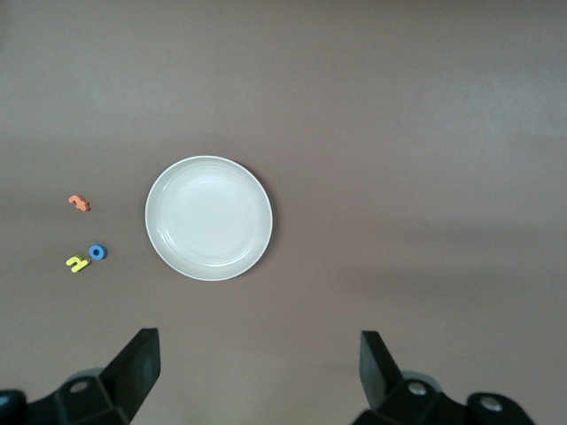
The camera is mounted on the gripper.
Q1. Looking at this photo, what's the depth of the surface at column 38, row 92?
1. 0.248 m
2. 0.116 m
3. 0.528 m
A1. 3

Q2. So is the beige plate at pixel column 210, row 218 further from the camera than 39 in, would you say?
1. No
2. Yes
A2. 1

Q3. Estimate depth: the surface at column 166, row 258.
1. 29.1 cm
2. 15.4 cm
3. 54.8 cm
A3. 3

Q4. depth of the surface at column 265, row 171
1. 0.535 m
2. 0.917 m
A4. 1

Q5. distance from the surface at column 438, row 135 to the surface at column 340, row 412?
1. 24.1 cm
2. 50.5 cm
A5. 2

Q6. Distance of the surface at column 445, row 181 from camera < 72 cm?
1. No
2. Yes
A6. 2

